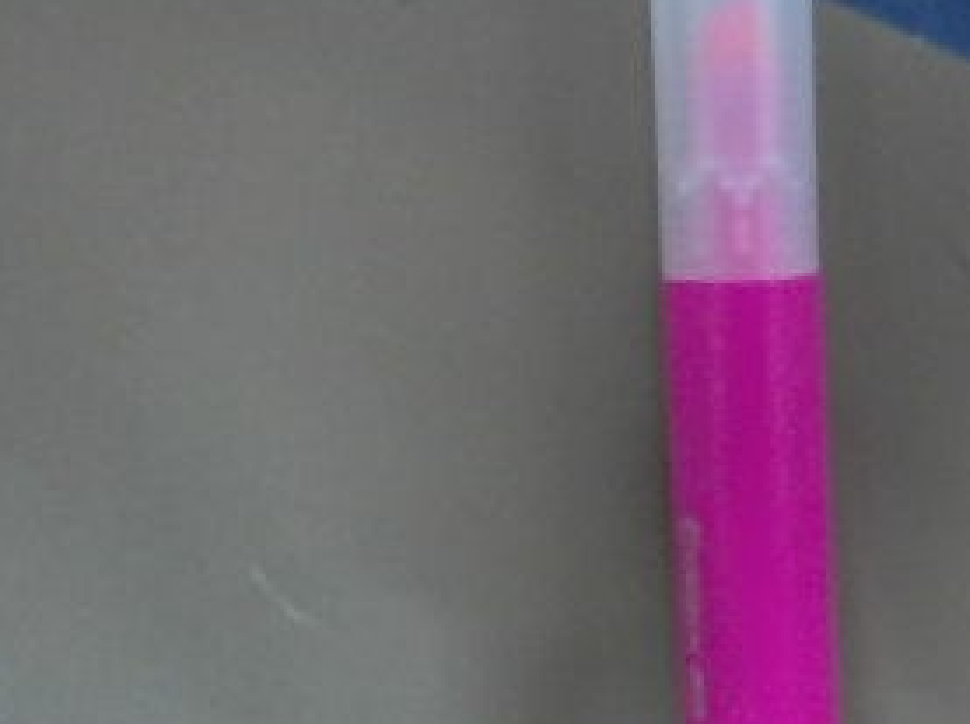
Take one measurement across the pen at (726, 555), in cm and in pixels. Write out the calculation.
True size ≈ 1.5 cm
Opposite edges: (672, 558), (826, 552)
Apparent size = √((826 - 672)² + (558 - 552)²) = 154 px
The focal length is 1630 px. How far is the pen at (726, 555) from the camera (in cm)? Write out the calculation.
Depth = focal length × true size / apparent size = 1630 × 1.5 / 154 = 15.9 cm
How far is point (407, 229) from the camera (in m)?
0.164
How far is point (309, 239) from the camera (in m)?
0.164
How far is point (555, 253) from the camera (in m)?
0.164
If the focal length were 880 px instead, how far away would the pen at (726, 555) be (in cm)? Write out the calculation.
Depth = focal length × true size / apparent size = 880 × 1.5 / 154 = 8.6 cm
